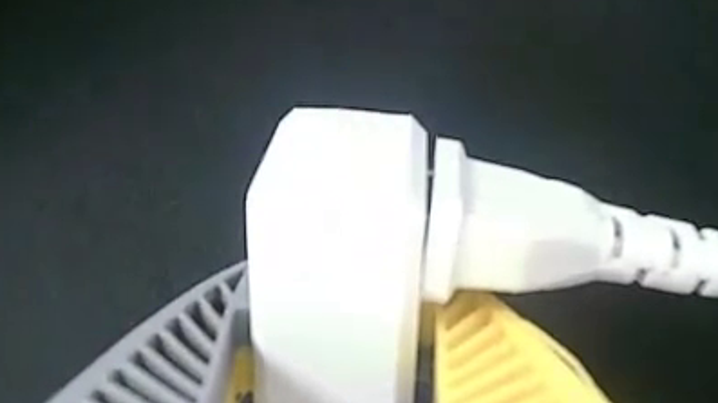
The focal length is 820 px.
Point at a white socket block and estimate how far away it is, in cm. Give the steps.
Location: (337, 197)
Edge pixels: (250, 306), (418, 306)
Apparent span = 418 - 250 = 168 px
Real span ≈ 2.0 cm
Distance from the camera = focal length * real span / apparent span = 820 * 2.0 / 168 = 9.8 cm
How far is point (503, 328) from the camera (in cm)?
10.1
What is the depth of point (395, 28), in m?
0.198
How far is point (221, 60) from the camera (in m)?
0.205
